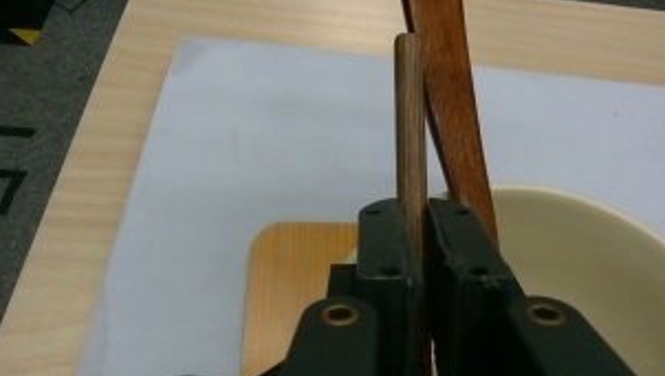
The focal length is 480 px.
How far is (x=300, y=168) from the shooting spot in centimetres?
21.7

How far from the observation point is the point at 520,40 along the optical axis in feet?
0.974

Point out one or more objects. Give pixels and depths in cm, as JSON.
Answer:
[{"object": "chopstick", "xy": [412, 148], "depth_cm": 9.8}]

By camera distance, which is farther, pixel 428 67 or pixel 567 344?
pixel 428 67

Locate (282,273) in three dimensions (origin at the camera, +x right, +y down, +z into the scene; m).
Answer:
(-0.019, 0.033, 0.186)

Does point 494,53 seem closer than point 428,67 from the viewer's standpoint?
No

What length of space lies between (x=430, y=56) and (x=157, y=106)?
163 millimetres

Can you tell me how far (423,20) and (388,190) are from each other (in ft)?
0.380

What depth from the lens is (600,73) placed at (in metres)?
0.285

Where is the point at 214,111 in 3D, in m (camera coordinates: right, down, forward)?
(-0.055, -0.036, 0.231)

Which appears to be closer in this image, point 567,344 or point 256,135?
point 567,344

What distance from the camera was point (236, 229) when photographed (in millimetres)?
199

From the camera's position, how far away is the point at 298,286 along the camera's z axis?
183 millimetres

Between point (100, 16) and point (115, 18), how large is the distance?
0.121ft

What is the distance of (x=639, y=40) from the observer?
12.03 inches

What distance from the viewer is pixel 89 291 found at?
0.666 ft

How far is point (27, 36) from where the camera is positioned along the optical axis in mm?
1136

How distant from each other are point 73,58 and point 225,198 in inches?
42.97
